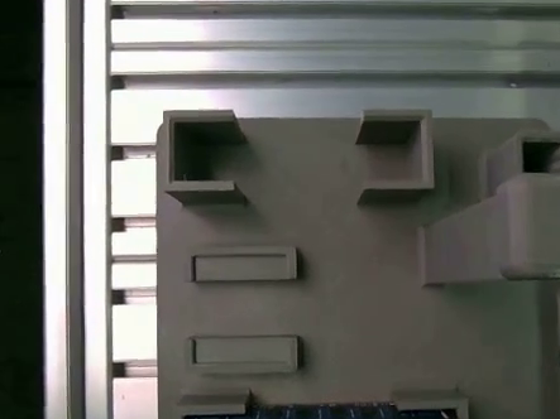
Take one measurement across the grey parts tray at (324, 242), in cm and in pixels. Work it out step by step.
Real size ≈ 21.7 cm
Opposite edges: (158, 309), (555, 309)
Size in the image = 555 - 158 = 397 px
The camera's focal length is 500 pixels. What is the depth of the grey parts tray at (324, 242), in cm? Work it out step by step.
Distance from the camera = focal length × real size / size in the image = 500 × 21.7 / 397 = 27.3 cm
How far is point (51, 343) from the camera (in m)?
0.271
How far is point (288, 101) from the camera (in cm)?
27.8
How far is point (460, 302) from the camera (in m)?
0.272
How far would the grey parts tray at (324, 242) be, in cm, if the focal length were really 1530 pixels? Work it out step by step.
Distance from the camera = focal length × real size / size in the image = 1530 × 21.7 / 397 = 83.6 cm
